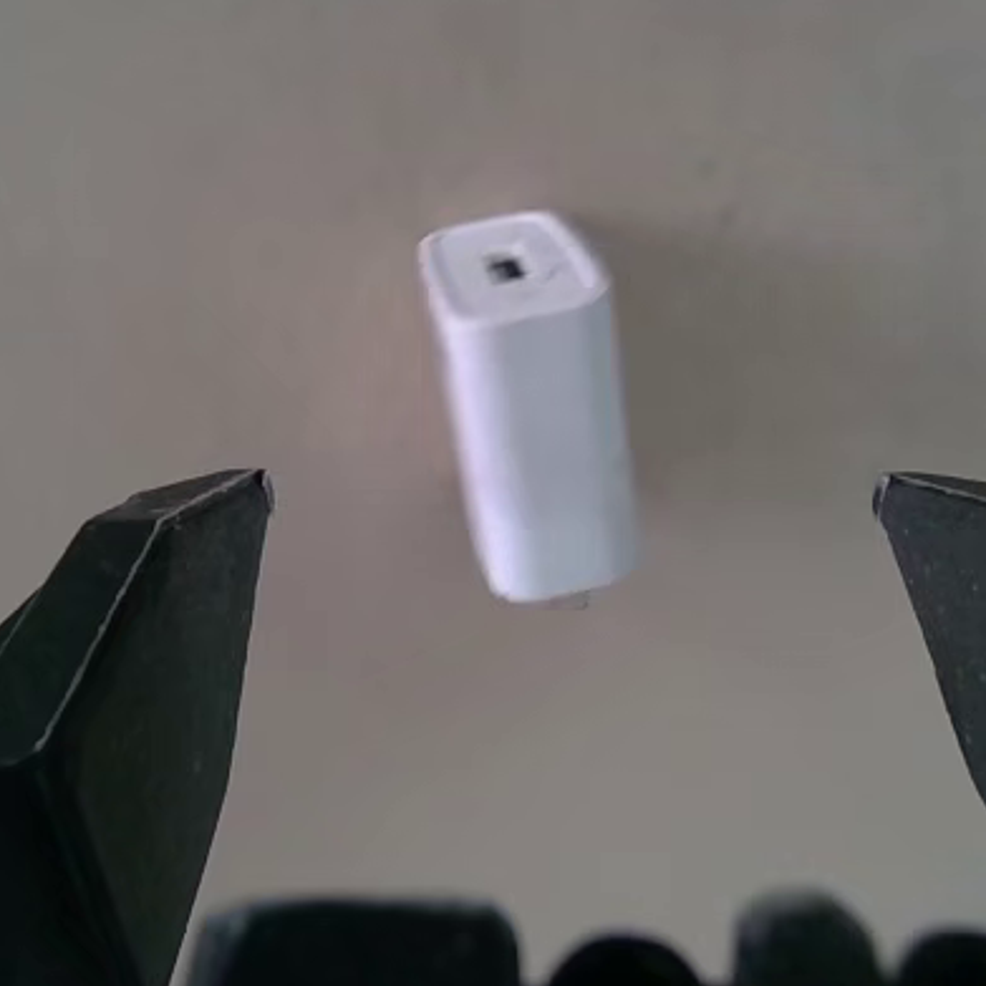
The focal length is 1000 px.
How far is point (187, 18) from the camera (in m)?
0.131
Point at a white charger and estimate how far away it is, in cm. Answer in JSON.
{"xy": [518, 293], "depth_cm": 11.9}
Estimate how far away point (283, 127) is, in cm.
13.9
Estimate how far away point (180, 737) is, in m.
0.075
